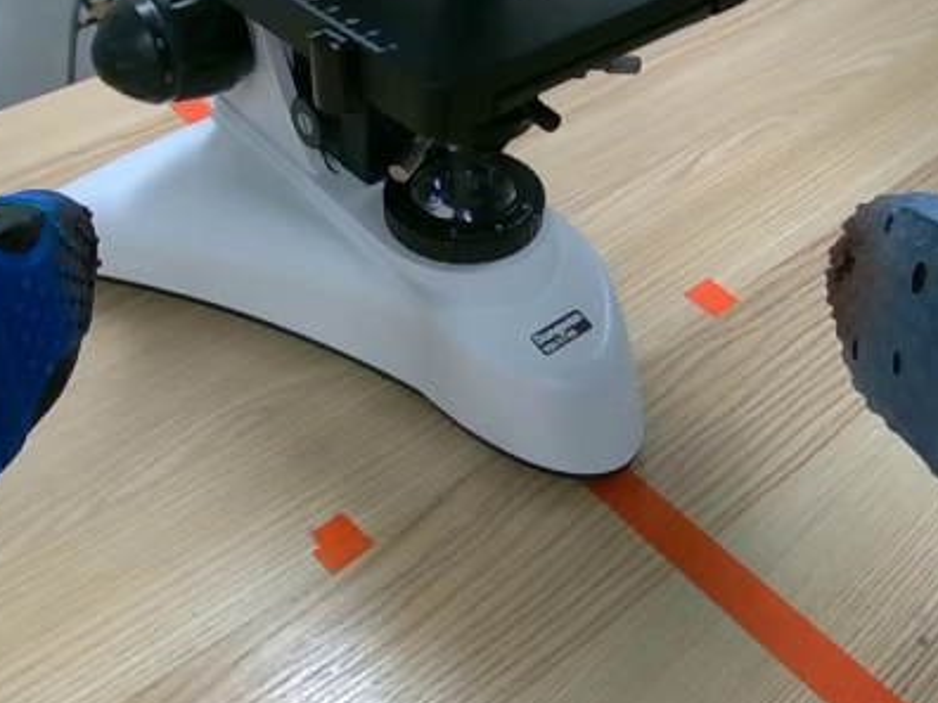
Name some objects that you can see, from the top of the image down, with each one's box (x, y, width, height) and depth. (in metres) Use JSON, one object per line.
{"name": "orange tape", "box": [687, 279, 52, 38], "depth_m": 0.443}
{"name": "orange tape", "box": [313, 514, 59, 59], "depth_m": 0.350}

